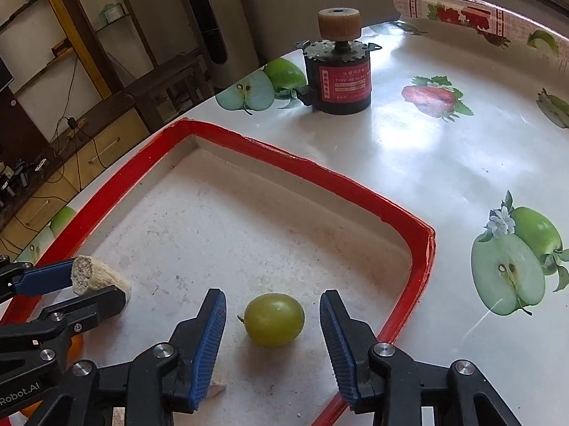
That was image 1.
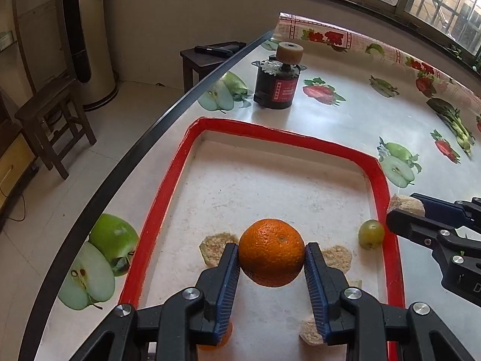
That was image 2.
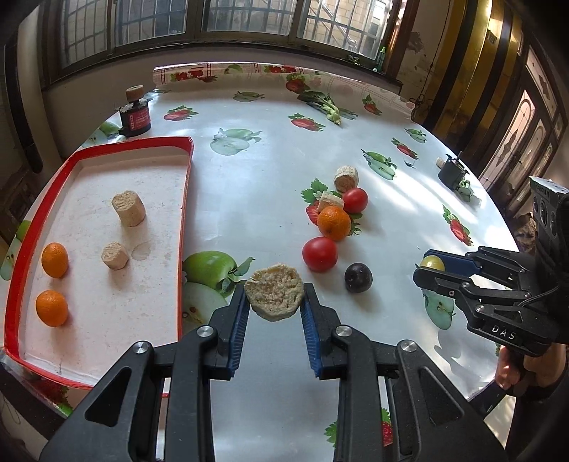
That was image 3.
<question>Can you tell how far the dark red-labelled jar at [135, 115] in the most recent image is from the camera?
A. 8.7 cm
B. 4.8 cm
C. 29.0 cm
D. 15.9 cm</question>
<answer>C.</answer>
